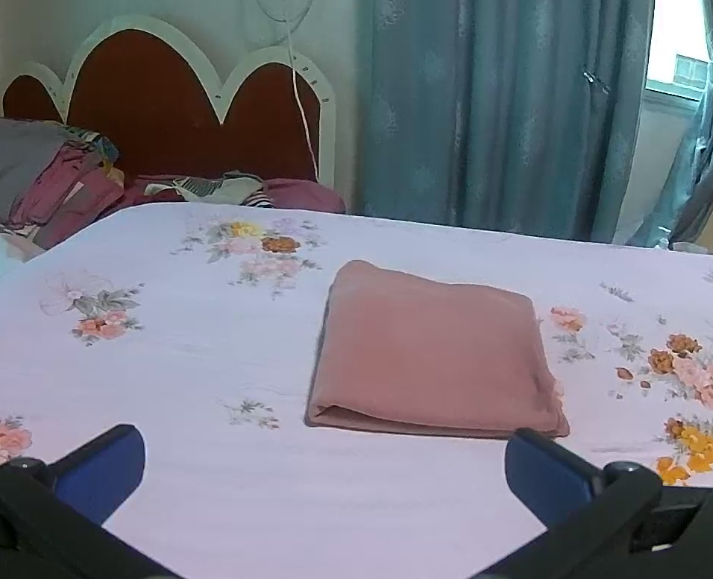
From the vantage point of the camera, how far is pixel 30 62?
1.85 m

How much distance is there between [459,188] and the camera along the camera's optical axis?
1.79 metres

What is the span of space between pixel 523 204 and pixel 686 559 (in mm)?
1794

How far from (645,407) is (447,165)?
129.5cm

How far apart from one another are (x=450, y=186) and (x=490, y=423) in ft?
4.41

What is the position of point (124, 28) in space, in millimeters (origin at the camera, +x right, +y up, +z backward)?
(-828, 955, -1731)

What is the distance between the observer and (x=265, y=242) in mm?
878

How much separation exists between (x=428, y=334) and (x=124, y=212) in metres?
0.64

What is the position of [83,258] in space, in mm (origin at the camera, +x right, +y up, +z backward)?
(-420, 50, -782)

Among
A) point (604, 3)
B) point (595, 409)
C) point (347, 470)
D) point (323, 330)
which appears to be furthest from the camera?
point (604, 3)

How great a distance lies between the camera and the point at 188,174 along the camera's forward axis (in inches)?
75.35

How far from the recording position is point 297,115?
1.79 meters

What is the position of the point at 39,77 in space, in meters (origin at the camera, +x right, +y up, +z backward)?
(-1.259, 0.864, -1.845)

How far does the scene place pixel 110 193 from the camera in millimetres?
1712

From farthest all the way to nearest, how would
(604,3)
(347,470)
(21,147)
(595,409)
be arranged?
(21,147), (604,3), (595,409), (347,470)

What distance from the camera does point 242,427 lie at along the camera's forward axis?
49.9 cm

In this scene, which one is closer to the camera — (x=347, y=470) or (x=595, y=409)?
(x=347, y=470)

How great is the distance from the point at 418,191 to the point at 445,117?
261 millimetres

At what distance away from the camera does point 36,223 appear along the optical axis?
4.837ft

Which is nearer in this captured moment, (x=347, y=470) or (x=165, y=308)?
(x=347, y=470)

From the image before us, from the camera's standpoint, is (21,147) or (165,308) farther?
(21,147)

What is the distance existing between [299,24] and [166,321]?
4.616ft

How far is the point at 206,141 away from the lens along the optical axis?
1865 mm
